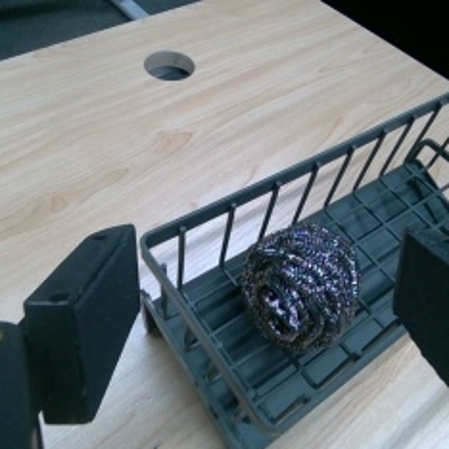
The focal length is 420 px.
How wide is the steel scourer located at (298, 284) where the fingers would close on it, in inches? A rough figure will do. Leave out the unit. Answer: 2
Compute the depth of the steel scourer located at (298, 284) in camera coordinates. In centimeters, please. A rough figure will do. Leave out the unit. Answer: 17
